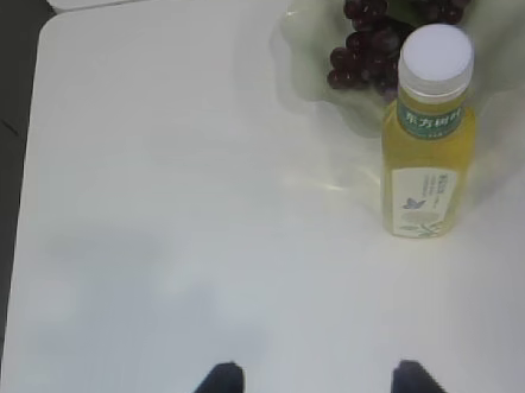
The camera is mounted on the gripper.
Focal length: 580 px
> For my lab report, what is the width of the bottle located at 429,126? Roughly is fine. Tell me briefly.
roughly 6 centimetres
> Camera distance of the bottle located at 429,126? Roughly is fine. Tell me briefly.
The bottle located at 429,126 sits about 35 centimetres away.
